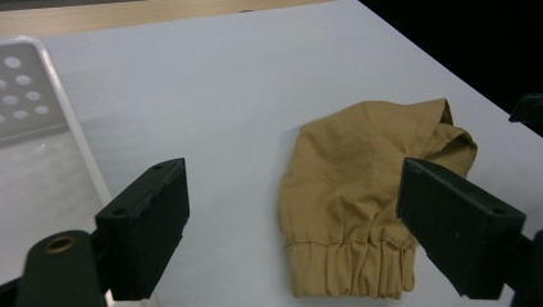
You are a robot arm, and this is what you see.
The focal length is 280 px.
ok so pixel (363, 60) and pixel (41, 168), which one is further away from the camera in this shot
Seen from the camera, of pixel (363, 60) and pixel (41, 168) the further one is pixel (363, 60).
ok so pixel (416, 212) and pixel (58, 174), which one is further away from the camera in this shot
Seen from the camera, of pixel (416, 212) and pixel (58, 174) the further one is pixel (58, 174).
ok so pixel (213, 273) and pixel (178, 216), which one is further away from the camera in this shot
Seen from the camera, of pixel (213, 273) and pixel (178, 216) the further one is pixel (213, 273).
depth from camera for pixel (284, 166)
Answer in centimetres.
Pixel (284, 166) lies at roughly 29.0 centimetres from the camera.
